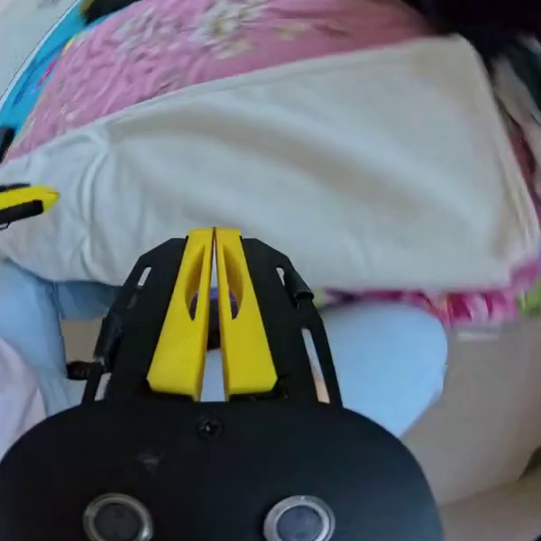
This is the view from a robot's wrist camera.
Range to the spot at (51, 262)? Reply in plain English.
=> By my estimate, the spot at (51, 262) is 335 millimeters from the camera.
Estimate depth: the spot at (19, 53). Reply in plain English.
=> Relative to the camera, the spot at (19, 53) sits at a depth of 557 millimeters.
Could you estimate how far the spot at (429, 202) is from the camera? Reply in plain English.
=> The spot at (429, 202) appears at a camera distance of 212 millimeters.
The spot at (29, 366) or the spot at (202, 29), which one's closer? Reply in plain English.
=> For the spot at (202, 29) versus the spot at (29, 366), closer to the camera is the spot at (29, 366).
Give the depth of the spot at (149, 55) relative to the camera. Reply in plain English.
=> By my estimate, the spot at (149, 55) is 354 millimeters from the camera.
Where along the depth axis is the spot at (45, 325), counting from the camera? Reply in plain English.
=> Along the camera's viewing axis, the spot at (45, 325) is 364 millimeters out.
